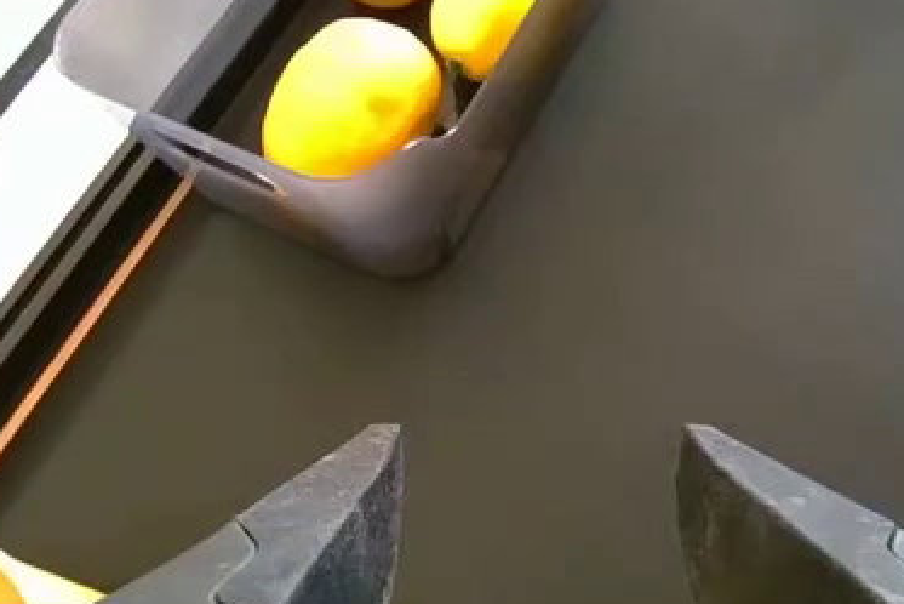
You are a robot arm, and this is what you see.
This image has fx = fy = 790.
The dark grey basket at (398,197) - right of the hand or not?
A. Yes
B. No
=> B
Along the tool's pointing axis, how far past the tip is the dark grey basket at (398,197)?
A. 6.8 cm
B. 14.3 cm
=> B
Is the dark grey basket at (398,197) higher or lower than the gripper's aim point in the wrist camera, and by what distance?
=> 0.9 cm up
